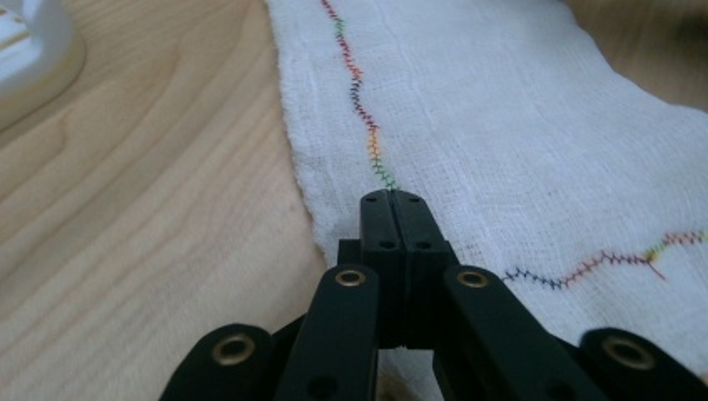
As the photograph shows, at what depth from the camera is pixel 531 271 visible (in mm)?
93

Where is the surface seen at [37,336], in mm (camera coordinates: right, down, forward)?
(-83, 36, 94)

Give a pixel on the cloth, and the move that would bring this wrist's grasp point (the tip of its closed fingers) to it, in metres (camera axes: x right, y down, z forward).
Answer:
(501,126), offset (0.041, -0.032, 0.012)

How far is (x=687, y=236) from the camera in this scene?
0.320 ft

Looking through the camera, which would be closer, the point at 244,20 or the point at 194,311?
the point at 194,311

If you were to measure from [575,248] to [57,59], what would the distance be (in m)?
0.181

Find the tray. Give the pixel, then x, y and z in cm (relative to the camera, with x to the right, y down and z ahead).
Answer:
[32,50], at (-10.8, -5.0, 12.2)

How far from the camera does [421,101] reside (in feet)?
0.456

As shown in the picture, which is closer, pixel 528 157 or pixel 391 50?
pixel 528 157

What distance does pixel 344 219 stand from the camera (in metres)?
0.104

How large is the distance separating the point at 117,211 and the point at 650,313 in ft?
0.496

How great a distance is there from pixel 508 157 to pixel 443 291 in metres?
0.062

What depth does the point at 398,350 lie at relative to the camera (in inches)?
3.30

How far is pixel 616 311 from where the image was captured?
0.088m

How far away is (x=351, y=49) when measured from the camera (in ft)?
0.499

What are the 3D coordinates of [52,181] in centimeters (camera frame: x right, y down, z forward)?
(-9.8, -0.6, 11.7)

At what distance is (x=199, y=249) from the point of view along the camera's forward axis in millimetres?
109

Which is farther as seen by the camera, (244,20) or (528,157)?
(244,20)

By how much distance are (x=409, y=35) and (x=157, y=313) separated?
0.465ft
